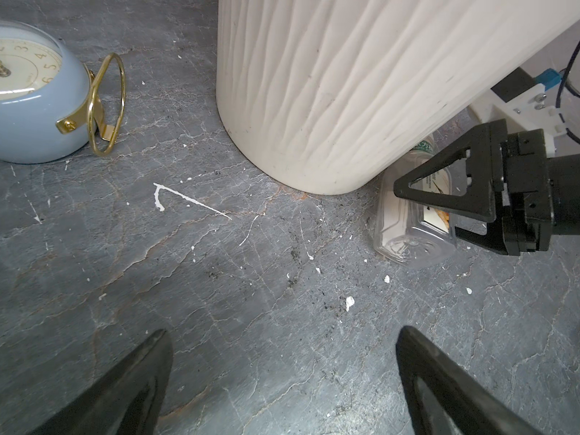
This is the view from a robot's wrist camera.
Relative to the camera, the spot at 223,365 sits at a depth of 0.173 m.
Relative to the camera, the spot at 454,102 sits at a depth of 0.155 m.
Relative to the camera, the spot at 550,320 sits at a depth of 0.312 m.
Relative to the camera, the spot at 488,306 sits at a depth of 0.284 m.
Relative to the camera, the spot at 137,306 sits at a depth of 0.168 m.
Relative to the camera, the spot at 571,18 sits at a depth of 0.116 m.
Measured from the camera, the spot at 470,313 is 0.271 m away.
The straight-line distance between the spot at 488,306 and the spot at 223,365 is 0.293 m.
